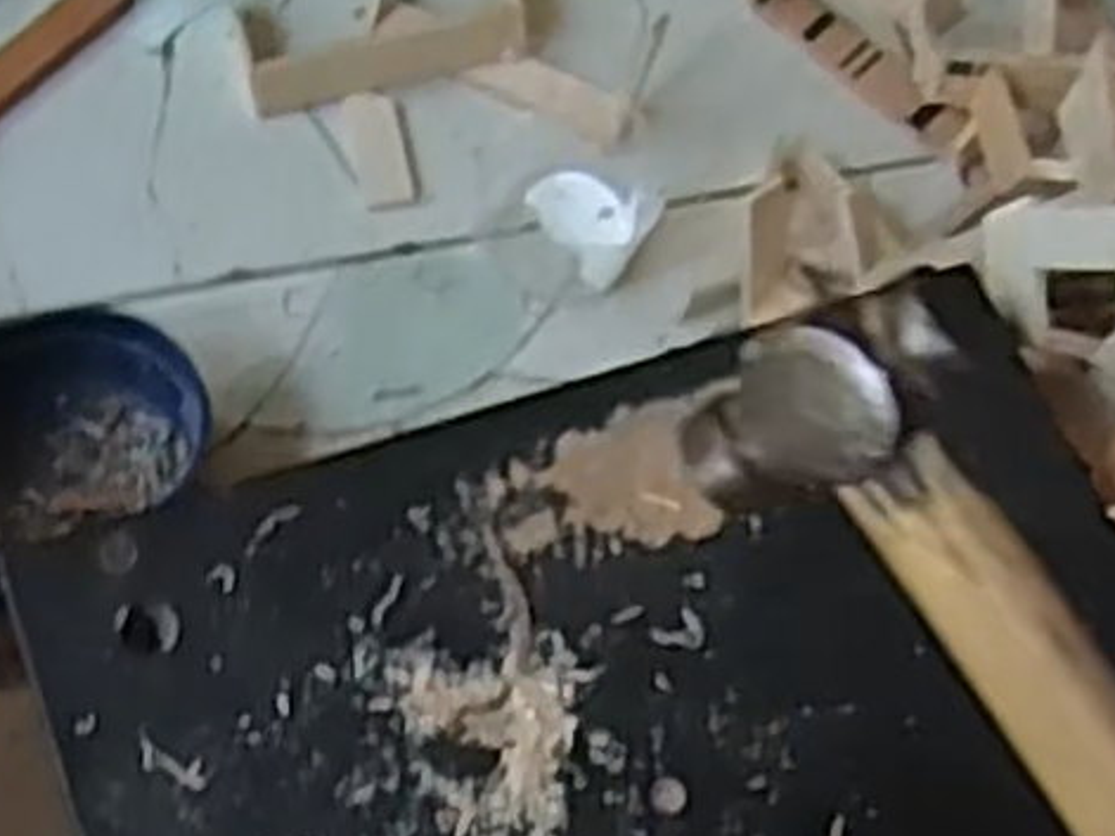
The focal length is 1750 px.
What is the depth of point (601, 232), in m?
0.632
